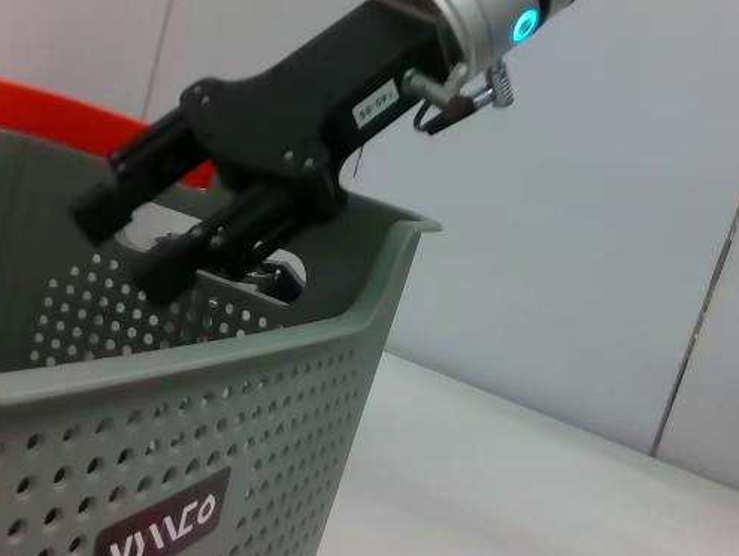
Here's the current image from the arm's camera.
Which sits in front relative to the camera, the spot at (693, 476) or the spot at (32, 166)?
The spot at (32, 166).
Say the depth of the spot at (503, 186). Measure in centimetres. Roughly is fine.
About 91 cm.
I'm checking: the spot at (608, 39) further than 200 cm from the camera?
No.
is the spot at (700, 171) further away than 65 cm from cam
Yes.
